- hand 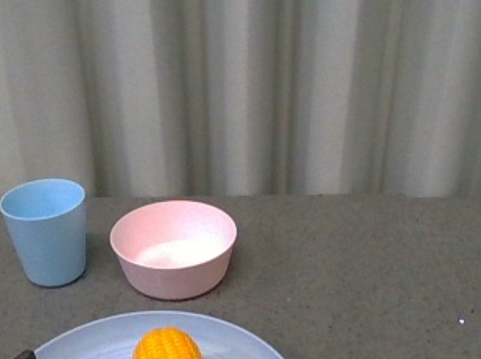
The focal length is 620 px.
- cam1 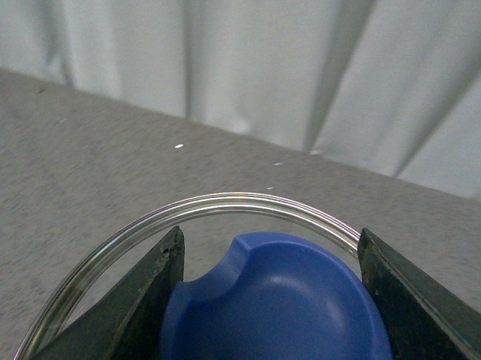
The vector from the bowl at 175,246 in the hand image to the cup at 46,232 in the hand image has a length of 13.9 centimetres.
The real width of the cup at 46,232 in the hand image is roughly 6.7 centimetres.
